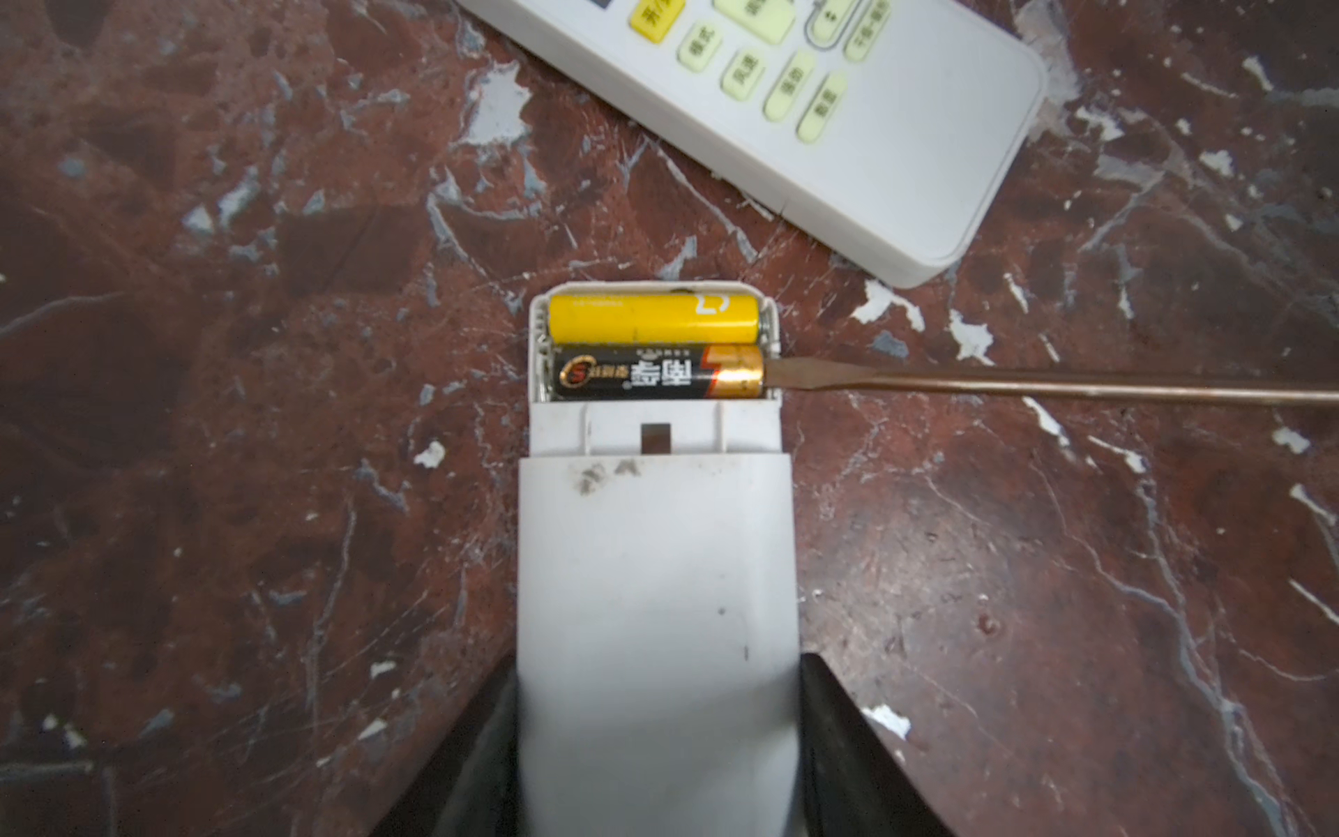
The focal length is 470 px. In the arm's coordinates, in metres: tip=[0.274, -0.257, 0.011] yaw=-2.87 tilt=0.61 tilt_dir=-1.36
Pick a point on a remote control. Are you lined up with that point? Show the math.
Remote control: at (655, 563)
Spot straight below the gripper: (662, 688)
Gap right in the picture ~ -0.002 m
Gap up in the picture ~ 0.024 m
Picture right, in the arm's axes = (cos(yaw), sin(yaw)) = (cos(-2.87), sin(-2.87)) = (-0.963, -0.268)
Picture up, in the arm's axes = (-sin(yaw), cos(yaw)) = (0.268, -0.963)
Move = gap right * picture right + gap up * picture up = -0.002 * (-0.963, -0.268) + 0.024 * (0.268, -0.963) = (0.008, -0.023) m
Goal = tip + move = (0.274, -0.257) + (0.008, -0.023) = (0.282, -0.280) m
Distance to move = sqrt(0.008**2 + (-0.023)**2) = 0.024 m
Lined up (within 0.02 m)? 0.024 >= 0.02, so no
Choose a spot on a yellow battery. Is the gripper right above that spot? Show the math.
Yellow battery: at (652, 315)
Spot straight below the gripper: (662, 688)
Gap right in the picture ~ -0.002 m
Gap up in the picture ~ 0.070 m
Picture right, in the arm's axes = (cos(yaw), sin(yaw)) = (cos(-2.87), sin(-2.87)) = (-0.963, -0.268)
Picture up, in the arm's axes = (-sin(yaw), cos(yaw)) = (0.268, -0.963)
Move = gap right * picture right + gap up * picture up = -0.002 * (-0.963, -0.268) + 0.070 * (0.268, -0.963) = (0.021, -0.067) m
Goal = tip + move = (0.274, -0.257) + (0.021, -0.067) = (0.295, -0.324) m
Distance to move = sqrt(0.021**2 + (-0.067)**2) = 0.070 m
Lined up (within 0.02 m)? 0.070 >= 0.02, so no
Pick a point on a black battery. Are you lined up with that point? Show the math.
Black battery: at (652, 372)
Spot straight below the gripper: (662, 688)
Gap right in the picture ~ -0.002 m
Gap up in the picture ~ 0.059 m
Picture right, in the arm's axes = (cos(yaw), sin(yaw)) = (cos(-2.87), sin(-2.87)) = (-0.963, -0.268)
Picture up, in the arm's axes = (-sin(yaw), cos(yaw)) = (0.268, -0.963)
Move = gap right * picture right + gap up * picture up = -0.002 * (-0.963, -0.268) + 0.059 * (0.268, -0.963) = (0.018, -0.056) m
Goal = tip + move = (0.274, -0.257) + (0.018, -0.056) = (0.292, -0.313) m
Distance to move = sqrt(0.018**2 + (-0.056)**2) = 0.059 m
Lined up (within 0.02 m)? 0.059 >= 0.02, so no
